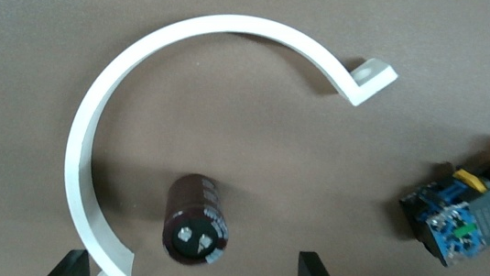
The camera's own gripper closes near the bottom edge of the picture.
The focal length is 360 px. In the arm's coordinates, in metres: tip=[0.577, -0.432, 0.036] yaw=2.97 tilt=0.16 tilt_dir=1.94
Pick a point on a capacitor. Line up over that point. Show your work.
Capacitor: at (193, 220)
Where the gripper would land: (192, 227)
Error right in the picture ~ 0.001 m
Error up in the picture ~ 0.029 m
Picture right, in the arm's axes = (cos(yaw), sin(yaw)) = (cos(2.97), sin(2.97)) = (-0.985, 0.171)
Picture up, in the arm's axes = (-sin(yaw), cos(yaw)) = (-0.171, -0.985)
Move = error right * picture right + error up * picture up = 0.001 * (-0.985, 0.171) + 0.029 * (-0.171, -0.985) = (-0.006, -0.028) m
Goal = tip + move = (0.577, -0.432) + (-0.006, -0.028) = (0.571, -0.460) m
Distance to move = sqrt((-0.006)**2 + (-0.028)**2) = 0.029 m
Lined up before moving (within 0.02 m)? 0.029 >= 0.02, so no
